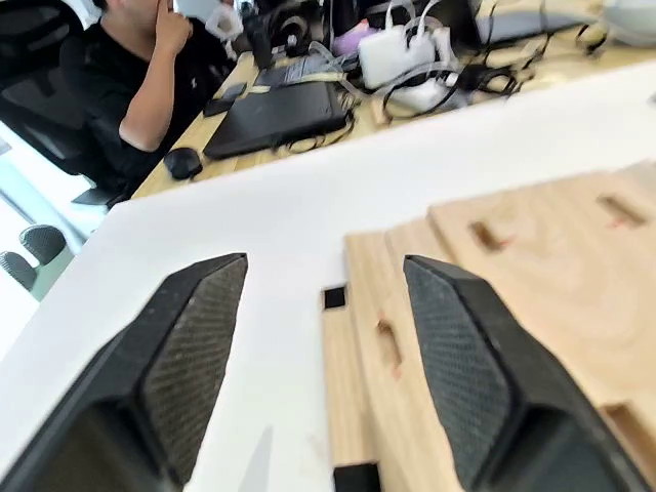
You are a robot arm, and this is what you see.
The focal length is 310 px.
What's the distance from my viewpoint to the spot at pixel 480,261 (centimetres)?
19.9

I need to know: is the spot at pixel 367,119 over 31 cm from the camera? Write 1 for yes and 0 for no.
1

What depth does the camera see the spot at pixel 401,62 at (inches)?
19.8

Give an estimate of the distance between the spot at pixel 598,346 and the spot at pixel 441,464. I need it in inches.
3.6

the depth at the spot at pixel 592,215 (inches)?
7.8

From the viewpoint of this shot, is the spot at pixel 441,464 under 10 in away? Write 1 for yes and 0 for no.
1

